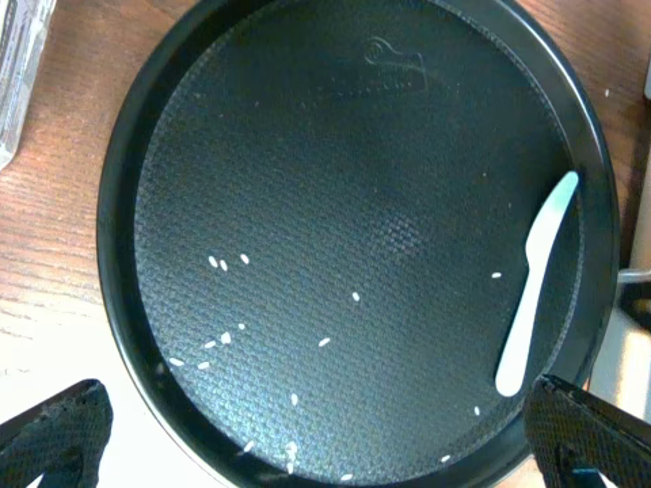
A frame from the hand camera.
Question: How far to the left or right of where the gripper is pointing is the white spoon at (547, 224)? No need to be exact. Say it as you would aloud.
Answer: right: seventeen centimetres

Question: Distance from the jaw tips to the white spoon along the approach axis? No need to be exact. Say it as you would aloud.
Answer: twenty-three centimetres

